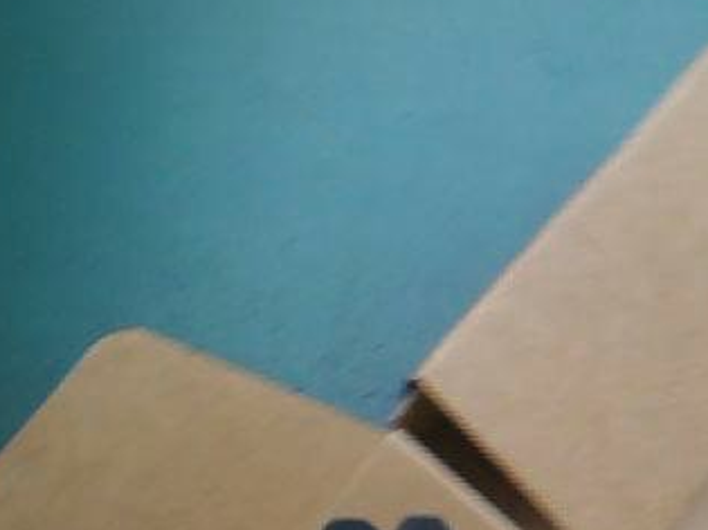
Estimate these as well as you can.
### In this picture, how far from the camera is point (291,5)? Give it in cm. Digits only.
54.3

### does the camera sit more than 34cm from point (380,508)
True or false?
False.

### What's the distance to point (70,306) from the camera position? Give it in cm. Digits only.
46.7

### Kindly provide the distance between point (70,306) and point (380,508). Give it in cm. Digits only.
24.3

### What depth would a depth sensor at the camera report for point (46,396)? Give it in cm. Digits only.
44.9

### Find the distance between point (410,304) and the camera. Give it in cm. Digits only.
47.3

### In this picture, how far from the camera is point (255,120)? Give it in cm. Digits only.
51.2

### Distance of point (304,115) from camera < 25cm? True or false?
False.

